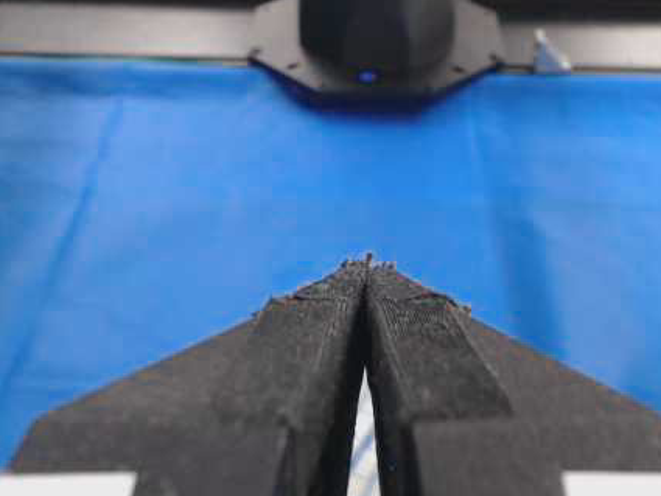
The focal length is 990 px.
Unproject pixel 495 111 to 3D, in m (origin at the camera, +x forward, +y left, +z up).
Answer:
(0.706, -0.118, 0.098)

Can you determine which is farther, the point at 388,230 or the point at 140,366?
the point at 388,230

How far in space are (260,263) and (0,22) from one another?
374 mm

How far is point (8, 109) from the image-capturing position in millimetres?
719

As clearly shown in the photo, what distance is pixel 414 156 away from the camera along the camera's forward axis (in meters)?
0.661

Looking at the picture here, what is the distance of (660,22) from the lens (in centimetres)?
83.5

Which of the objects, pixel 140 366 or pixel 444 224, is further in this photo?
pixel 444 224

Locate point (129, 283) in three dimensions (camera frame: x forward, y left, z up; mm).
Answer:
(567, 114, -20)

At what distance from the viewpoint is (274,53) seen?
730 millimetres

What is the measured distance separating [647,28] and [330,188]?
0.358m

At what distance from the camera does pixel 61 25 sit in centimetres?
80.1

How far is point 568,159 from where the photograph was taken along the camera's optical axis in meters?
0.658

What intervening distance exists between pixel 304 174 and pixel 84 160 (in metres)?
0.149

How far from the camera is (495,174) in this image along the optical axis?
2.114 feet

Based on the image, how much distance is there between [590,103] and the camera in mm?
714

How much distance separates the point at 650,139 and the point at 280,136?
0.255 metres

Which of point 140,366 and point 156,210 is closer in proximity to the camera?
point 140,366

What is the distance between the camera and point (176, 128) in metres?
0.691

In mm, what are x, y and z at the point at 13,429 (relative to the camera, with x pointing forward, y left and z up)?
(93, 30, -17)
